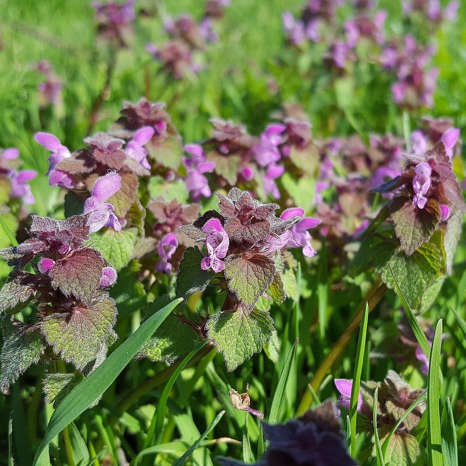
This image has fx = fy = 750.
* **the fuzzy leaf at (81,331) camera distance:** 17.1cm
* **the purple flower at (100,204) camera distance:** 18.4cm
* **the purple deadnettle plant at (240,267) camera distance:** 17.3cm
* **the blade of grass at (357,376) camera distance:** 17.8cm
* **the plant stem at (341,344) camera distance:** 20.9cm
* **the purple flower at (100,204) longest dimension:** 1.4cm
* **the purple flower at (100,204) width estimate:** 0.7cm
* **breadth of the plant stem at (341,344):** 0.3cm
